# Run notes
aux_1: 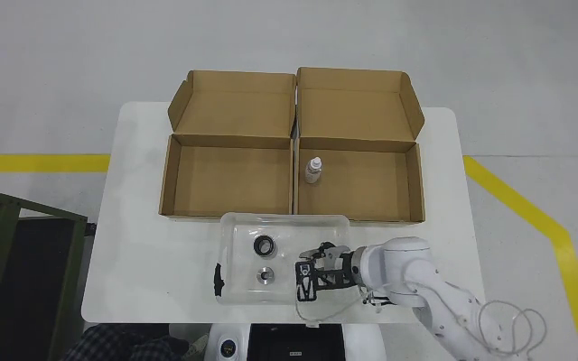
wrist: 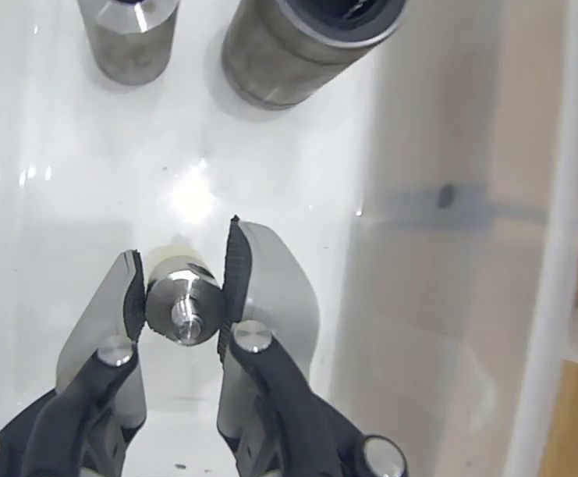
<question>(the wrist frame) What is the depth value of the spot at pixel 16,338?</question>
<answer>Estimated at 15cm.</answer>
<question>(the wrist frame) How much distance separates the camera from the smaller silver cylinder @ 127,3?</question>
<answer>It's 13cm away.</answer>
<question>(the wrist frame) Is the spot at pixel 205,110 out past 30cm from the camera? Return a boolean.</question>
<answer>false</answer>
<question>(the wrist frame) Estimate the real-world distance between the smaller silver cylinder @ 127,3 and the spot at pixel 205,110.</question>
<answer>Estimated: 6cm.</answer>
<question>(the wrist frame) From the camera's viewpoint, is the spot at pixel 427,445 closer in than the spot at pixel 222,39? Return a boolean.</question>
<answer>true</answer>
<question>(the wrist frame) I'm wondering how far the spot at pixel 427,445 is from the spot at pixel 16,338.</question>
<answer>Close to 19cm.</answer>
